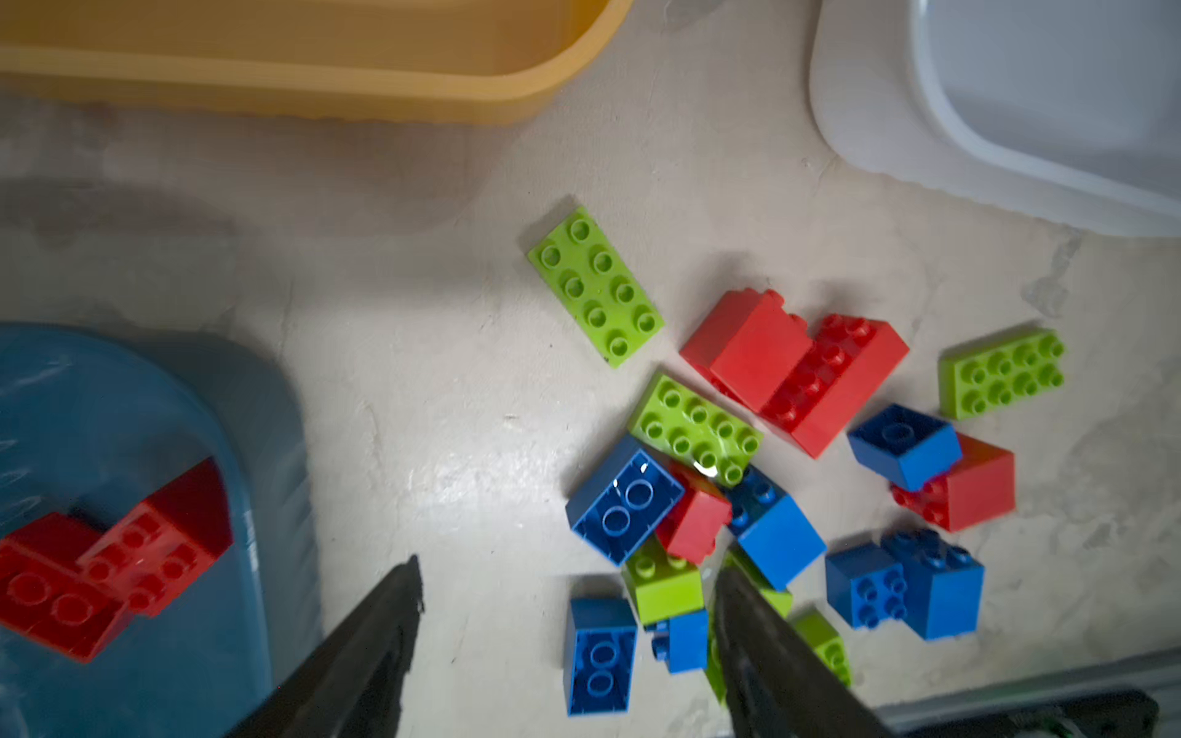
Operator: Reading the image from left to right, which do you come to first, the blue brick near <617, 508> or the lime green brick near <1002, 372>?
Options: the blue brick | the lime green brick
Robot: the blue brick
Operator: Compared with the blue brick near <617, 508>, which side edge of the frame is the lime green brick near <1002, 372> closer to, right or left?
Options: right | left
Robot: right
